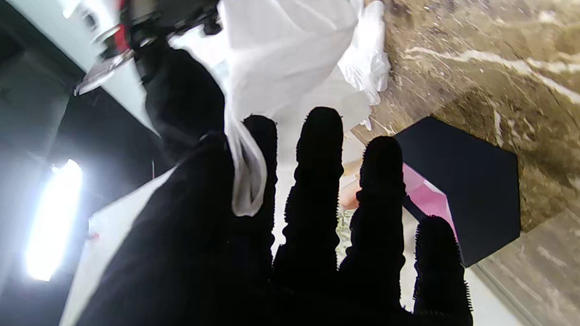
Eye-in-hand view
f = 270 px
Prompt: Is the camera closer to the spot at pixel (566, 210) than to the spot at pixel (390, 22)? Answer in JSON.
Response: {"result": true}

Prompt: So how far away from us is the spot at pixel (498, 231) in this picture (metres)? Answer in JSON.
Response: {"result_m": 0.294}

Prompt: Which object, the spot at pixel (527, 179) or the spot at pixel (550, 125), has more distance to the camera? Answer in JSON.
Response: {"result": "spot at pixel (527, 179)"}

